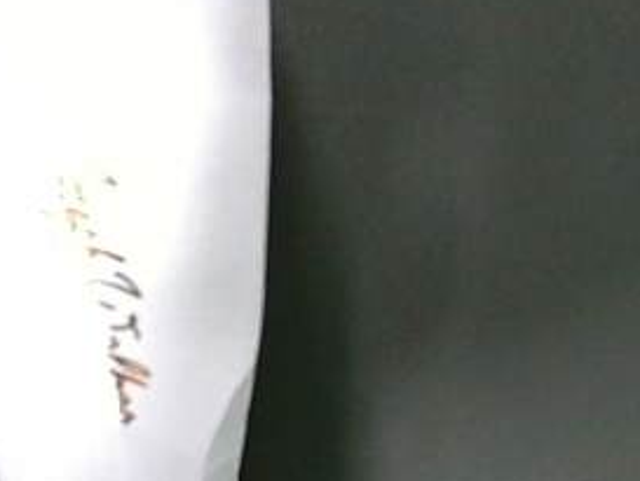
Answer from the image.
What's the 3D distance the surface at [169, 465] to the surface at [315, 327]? 9.6 cm
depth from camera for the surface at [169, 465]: 10.1 cm
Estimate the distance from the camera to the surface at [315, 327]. 19.5 cm
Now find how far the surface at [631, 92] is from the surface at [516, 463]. 8.1 cm
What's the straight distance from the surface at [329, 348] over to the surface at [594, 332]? 5.5 cm
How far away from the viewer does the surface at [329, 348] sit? 19.6 cm
